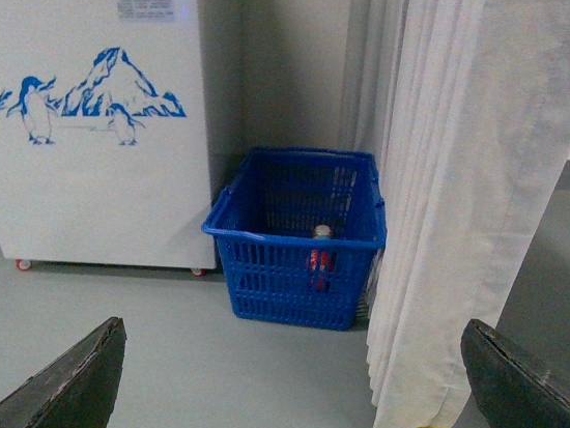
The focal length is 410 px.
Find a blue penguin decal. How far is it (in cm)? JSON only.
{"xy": [33, 106], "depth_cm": 78.1}
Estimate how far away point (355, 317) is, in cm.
87.5
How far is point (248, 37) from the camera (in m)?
1.078
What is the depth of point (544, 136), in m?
0.378
